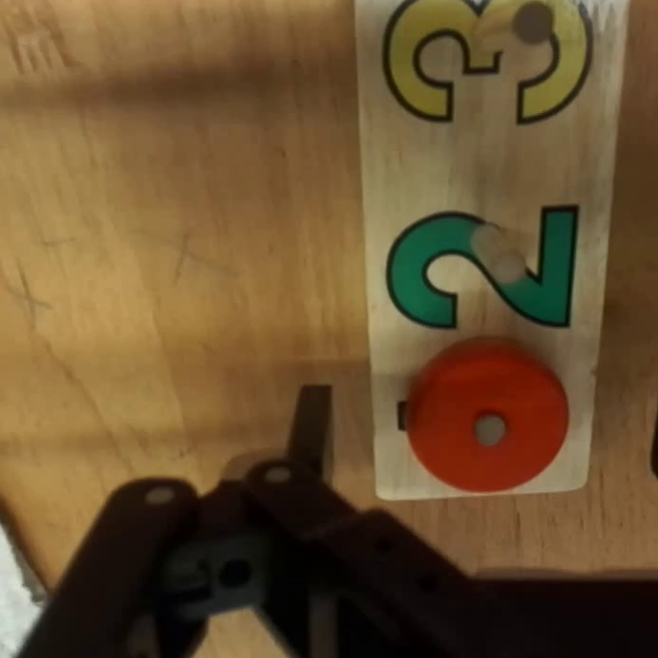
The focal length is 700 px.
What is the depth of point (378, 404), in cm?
17.7
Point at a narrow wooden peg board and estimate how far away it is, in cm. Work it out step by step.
Pixel: (488, 170)
Endpoints: (365, 237), (608, 237)
Size in pixels = 608 − 365 = 243 px
Actual size ≈ 5.6 cm
Distance from the camera = focal length × actual size / size in pixels = 700 × 5.6 / 243 = 16.1 cm
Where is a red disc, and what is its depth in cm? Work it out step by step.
Pixel: (460, 395)
Endpoints: (429, 473), (542, 361)
Size in pixels = √((542 − 429)² + (473 − 361)²) = 159 px
Actual size ≈ 3.7 cm
Distance from the camera = focal length × actual size / size in pixels = 700 × 3.7 / 159 = 16.3 cm
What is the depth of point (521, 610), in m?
0.086
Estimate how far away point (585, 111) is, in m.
0.152
